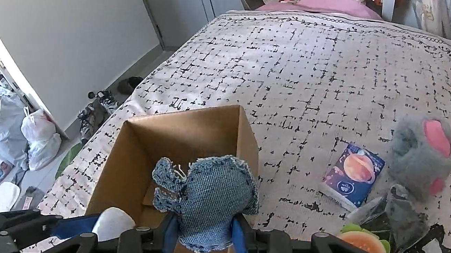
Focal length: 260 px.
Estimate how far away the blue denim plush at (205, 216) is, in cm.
14.1
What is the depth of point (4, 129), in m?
1.098
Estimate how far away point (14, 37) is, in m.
0.891
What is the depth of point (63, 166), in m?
1.193
